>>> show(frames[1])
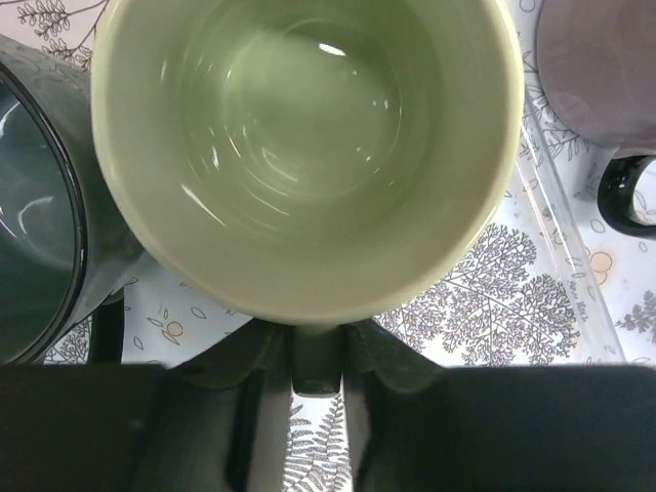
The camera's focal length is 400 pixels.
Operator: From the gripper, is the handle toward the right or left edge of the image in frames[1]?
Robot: Right
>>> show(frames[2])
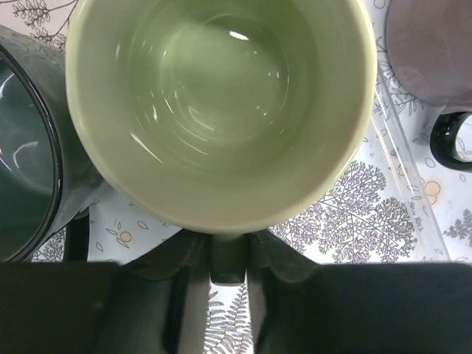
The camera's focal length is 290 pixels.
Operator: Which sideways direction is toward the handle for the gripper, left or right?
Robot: Right
